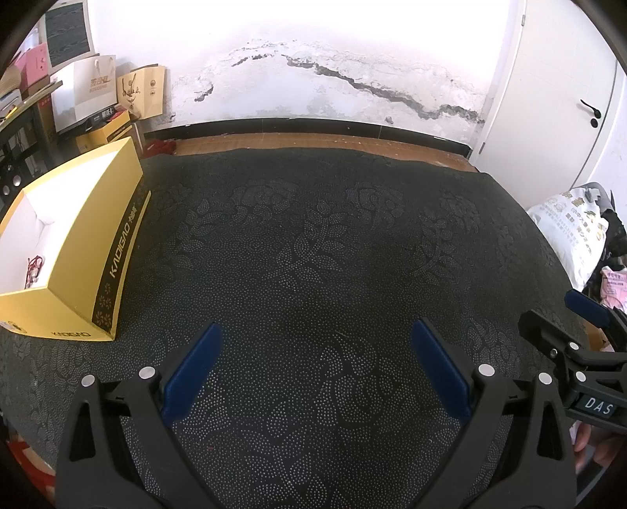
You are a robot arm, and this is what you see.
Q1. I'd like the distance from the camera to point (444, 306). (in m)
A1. About 0.239 m

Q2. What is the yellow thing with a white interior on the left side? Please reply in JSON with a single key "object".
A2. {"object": "open cardboard box"}

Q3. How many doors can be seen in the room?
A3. There is one door in view.

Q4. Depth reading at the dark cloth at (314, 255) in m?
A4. About 0.267 m

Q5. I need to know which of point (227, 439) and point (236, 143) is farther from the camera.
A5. Point (236, 143)

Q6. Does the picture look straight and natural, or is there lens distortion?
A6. Noticeable wide-angle, fisheye-like distortion

